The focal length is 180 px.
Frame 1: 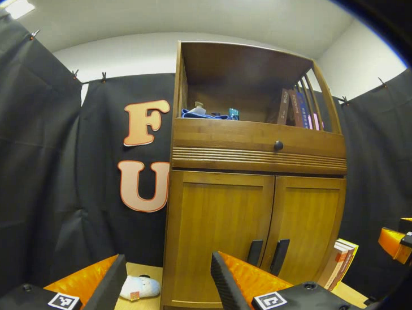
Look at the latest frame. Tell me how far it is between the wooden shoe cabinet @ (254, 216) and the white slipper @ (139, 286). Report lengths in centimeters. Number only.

55.2

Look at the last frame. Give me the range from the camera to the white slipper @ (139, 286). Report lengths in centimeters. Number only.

49.7

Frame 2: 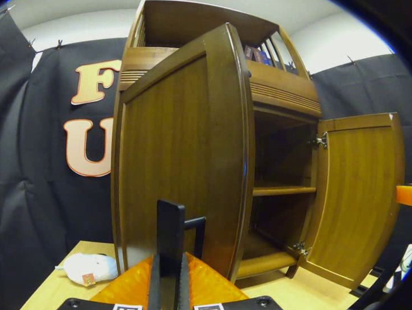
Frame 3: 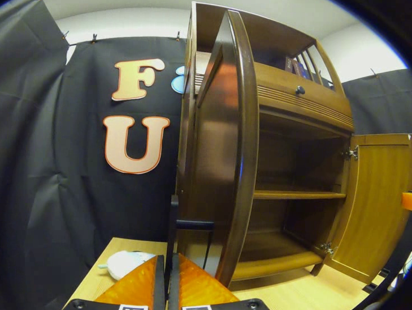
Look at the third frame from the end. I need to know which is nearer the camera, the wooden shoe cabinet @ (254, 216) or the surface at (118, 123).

wooden shoe cabinet @ (254, 216)

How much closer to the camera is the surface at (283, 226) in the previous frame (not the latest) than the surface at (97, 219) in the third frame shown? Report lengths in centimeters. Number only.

20.0

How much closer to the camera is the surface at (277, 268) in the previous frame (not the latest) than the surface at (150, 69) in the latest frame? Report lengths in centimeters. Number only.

44.0

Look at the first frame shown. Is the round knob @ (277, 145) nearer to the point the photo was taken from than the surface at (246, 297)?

No

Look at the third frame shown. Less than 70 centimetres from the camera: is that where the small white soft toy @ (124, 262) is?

Yes

